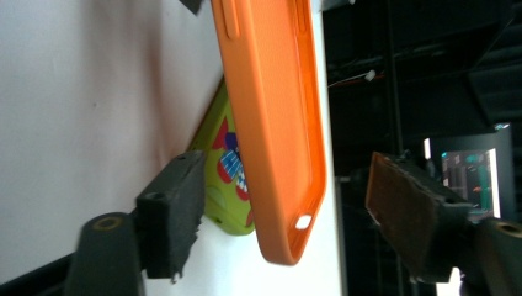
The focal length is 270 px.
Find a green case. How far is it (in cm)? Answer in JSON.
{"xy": [227, 202], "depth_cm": 16.7}
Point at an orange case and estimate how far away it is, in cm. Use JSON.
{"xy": [264, 27], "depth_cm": 10.3}
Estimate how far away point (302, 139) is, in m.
0.15
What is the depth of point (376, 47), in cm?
118.9
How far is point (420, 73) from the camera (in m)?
1.30
